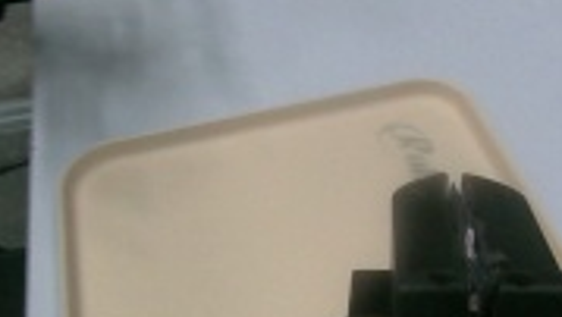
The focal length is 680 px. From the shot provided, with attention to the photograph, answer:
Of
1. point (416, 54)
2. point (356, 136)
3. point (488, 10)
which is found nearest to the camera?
point (356, 136)

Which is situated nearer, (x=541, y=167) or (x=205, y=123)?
(x=541, y=167)

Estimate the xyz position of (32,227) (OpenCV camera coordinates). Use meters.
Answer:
(-0.142, 0.041, 0.419)

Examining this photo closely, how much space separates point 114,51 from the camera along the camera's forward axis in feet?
1.757

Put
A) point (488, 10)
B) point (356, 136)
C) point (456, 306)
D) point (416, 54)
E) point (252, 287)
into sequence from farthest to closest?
point (488, 10) > point (416, 54) > point (356, 136) > point (252, 287) > point (456, 306)

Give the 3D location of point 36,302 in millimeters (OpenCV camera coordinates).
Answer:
(-129, 78, 382)

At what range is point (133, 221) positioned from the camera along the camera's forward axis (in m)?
0.414

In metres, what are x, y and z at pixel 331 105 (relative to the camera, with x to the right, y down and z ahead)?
(0.035, -0.036, 0.462)

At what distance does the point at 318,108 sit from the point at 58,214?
0.173 metres

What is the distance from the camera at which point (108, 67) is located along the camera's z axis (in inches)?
20.55

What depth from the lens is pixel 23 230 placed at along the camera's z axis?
127.4cm

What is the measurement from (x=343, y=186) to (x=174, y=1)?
0.809 feet

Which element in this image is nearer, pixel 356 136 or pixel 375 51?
pixel 356 136

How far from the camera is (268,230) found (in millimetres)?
400

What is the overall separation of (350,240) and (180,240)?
0.318 ft

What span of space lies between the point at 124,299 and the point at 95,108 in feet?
0.540

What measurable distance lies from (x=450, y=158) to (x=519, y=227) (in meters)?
0.348

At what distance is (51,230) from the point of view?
1.363ft

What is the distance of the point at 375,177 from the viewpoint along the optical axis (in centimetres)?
42.1

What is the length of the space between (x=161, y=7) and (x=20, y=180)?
2.943 feet

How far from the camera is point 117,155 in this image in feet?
1.475

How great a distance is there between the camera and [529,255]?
3.18 inches

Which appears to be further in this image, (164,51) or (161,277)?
(164,51)
